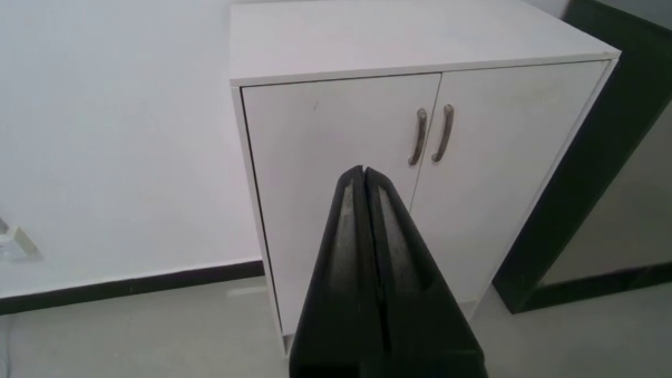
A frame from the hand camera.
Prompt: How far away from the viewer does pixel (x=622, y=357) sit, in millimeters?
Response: Approx. 1120 mm

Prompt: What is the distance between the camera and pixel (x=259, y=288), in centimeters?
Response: Approx. 118.4 cm

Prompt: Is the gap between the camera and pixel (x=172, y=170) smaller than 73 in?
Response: Yes

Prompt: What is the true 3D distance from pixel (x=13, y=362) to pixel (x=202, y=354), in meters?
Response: Approx. 0.514 m

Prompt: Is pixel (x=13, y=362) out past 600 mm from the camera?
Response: Yes

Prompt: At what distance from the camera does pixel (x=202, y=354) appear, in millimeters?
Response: Approx. 1039 mm

